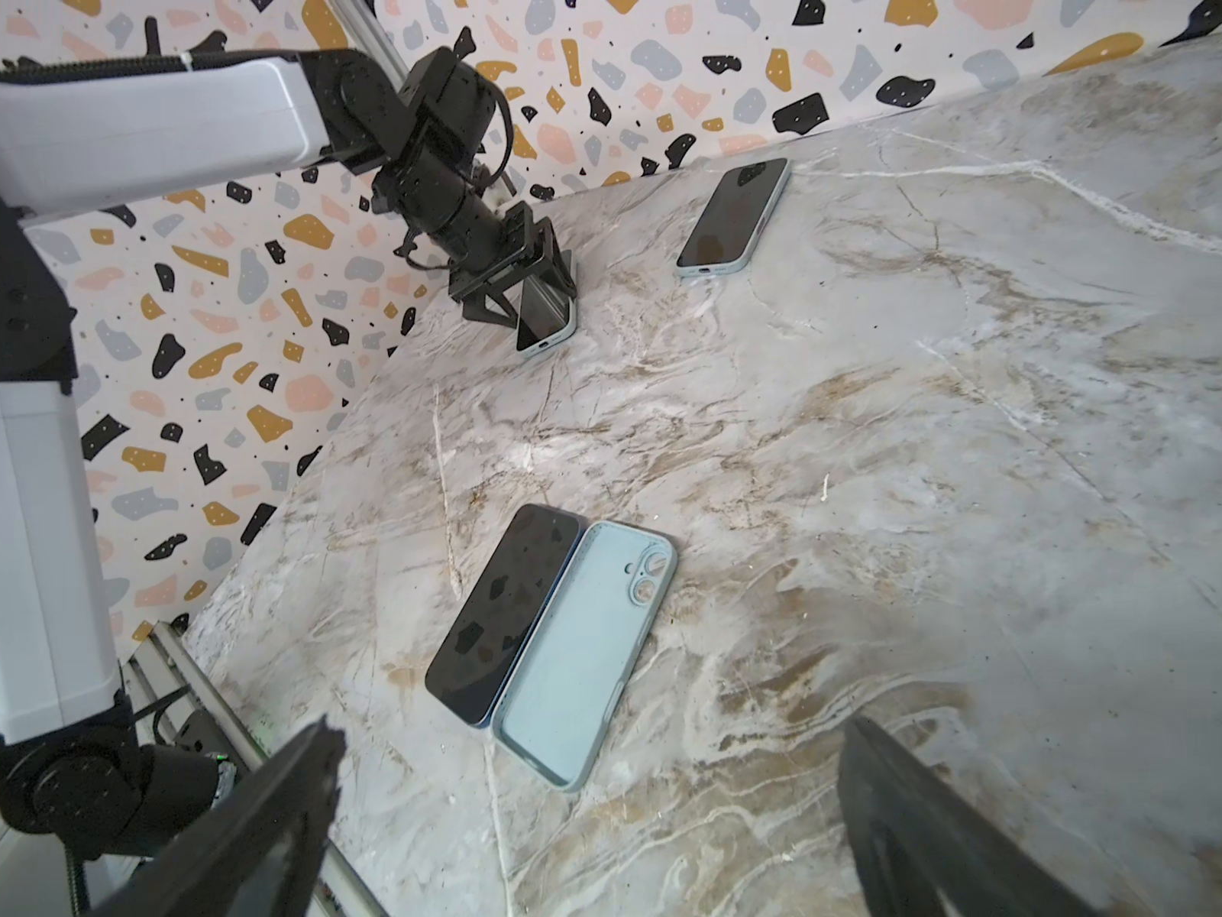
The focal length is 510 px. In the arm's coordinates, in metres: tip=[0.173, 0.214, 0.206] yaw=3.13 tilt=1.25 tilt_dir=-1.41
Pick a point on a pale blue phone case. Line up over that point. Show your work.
Pale blue phone case: pixel (557, 704)
Going straight down, the gripper lands at: (798, 865)
Error right in the picture ≈ -0.121 m
Error up in the picture ≈ 0.080 m
Picture right, in the arm's axes = (cos(yaw), sin(yaw)) = (cos(3.13), sin(3.13)) = (-1.000, 0.012)
Picture up, in the arm's axes = (-sin(yaw), cos(yaw)) = (-0.012, -1.000)
Move = error right × picture right + error up × picture up = -0.121 × (-1.000, 0.012) + 0.080 × (-0.012, -1.000) = (0.120, -0.081) m
Target = tip + move = (0.173, 0.214) + (0.120, -0.081) = (0.293, 0.133) m
Length of the move = √(0.120² + (-0.081)²) = 0.145 m
Lined up already (within 0.02 m)? 0.145 ≥ 0.02, so no
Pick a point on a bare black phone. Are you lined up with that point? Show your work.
Bare black phone: pixel (475, 660)
Going straight down, the gripper lands at: (798, 865)
Error right in the picture ≈ -0.184 m
Error up in the picture ≈ 0.117 m
Picture right, in the arm's axes = (cos(yaw), sin(yaw)) = (cos(3.13), sin(3.13)) = (-1.000, 0.012)
Picture up, in the arm's axes = (-sin(yaw), cos(yaw)) = (-0.012, -1.000)
Move = error right × picture right + error up × picture up = -0.184 × (-1.000, 0.012) + 0.117 × (-0.012, -1.000) = (0.183, -0.119) m
Target = tip + move = (0.173, 0.214) + (0.183, -0.119) = (0.356, 0.095) m
Length of the move = √(0.183² + (-0.119)²) = 0.218 m
Lined up (within 0.02 m)? 0.218 ≥ 0.02, so no
